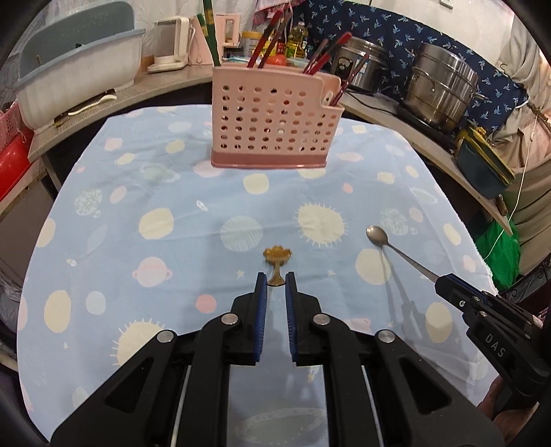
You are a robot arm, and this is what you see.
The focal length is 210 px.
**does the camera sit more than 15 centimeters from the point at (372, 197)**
Yes

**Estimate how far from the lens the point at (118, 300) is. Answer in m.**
0.156 meters

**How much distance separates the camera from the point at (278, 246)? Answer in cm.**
22.8 centimeters

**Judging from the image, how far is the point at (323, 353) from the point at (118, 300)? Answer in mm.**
198 millimeters

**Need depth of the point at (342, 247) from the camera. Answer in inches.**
9.5 inches

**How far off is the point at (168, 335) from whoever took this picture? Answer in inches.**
2.3 inches

